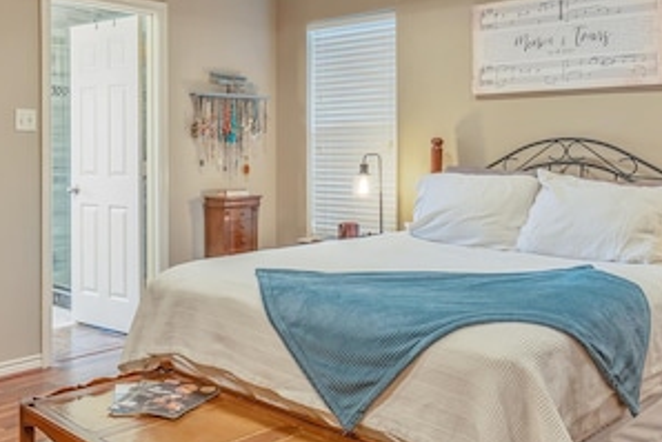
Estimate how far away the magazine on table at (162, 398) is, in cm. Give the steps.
Opposite edges: (114, 392), (214, 396)
Actual span ≈ 32.2 cm
Span in the image = √((214 - 114)² + (396 - 392)²) = 100 px
Focal length ≈ 740 px
Depth = focal length · actual span / span in the image = 740 · 32.2 / 100 = 238.3 cm
